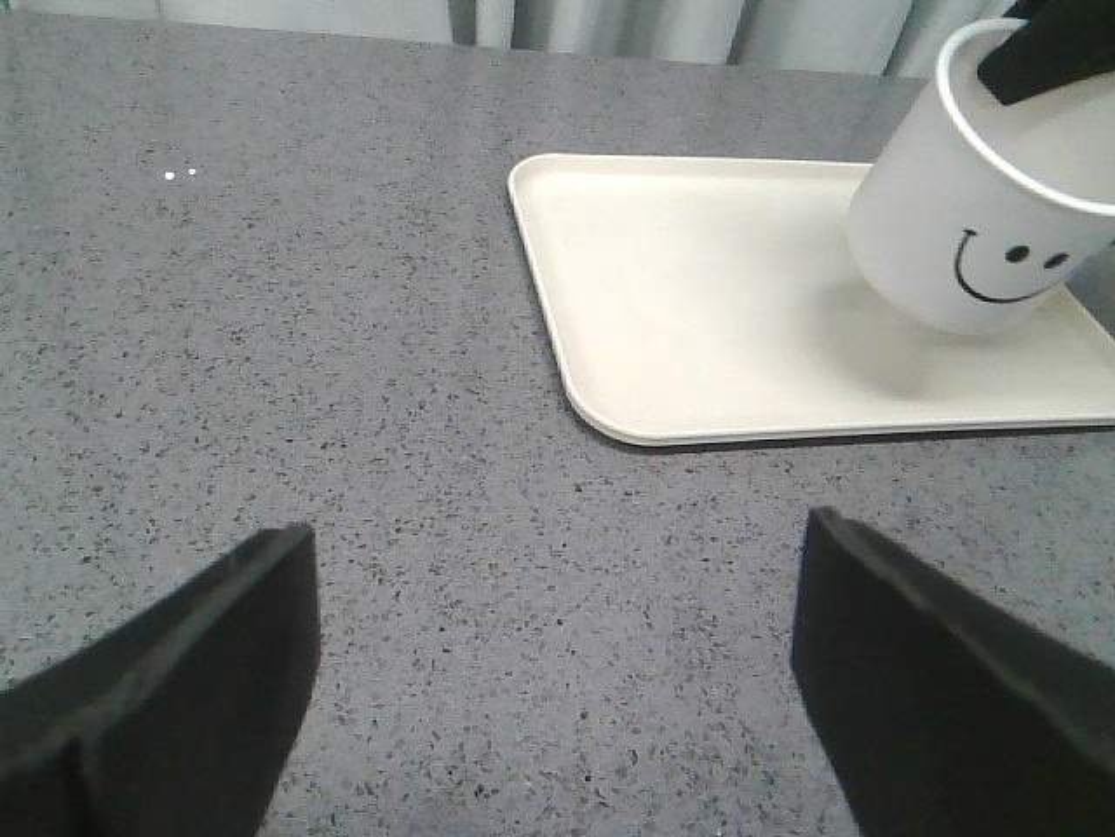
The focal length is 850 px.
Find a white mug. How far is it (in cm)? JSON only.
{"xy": [985, 199], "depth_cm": 29.6}
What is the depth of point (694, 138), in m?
0.565
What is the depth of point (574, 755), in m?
0.266
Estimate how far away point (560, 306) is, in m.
0.417
